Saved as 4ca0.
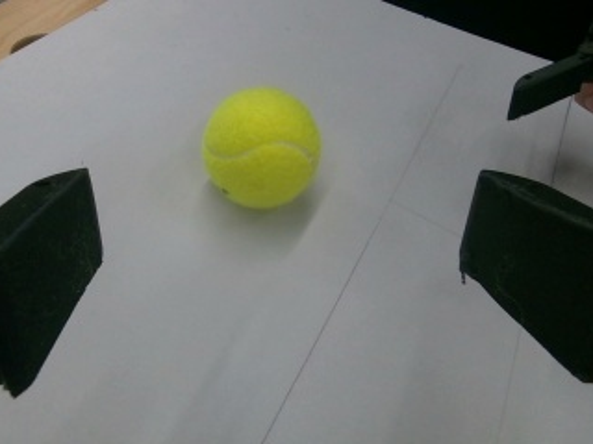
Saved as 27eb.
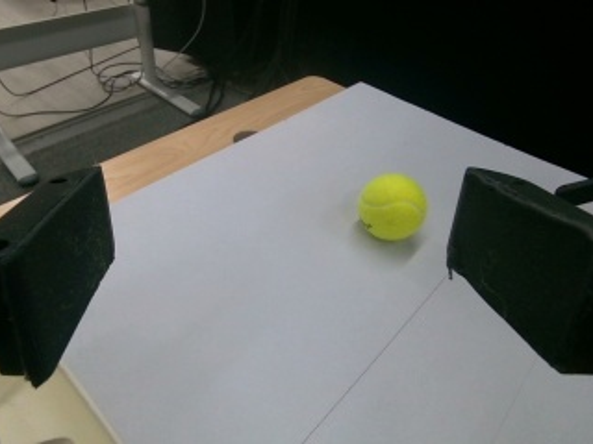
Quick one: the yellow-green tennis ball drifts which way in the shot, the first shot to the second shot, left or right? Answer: right
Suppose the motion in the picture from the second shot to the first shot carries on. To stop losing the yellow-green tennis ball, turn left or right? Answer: left
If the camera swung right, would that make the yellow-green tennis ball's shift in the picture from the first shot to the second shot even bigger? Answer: no
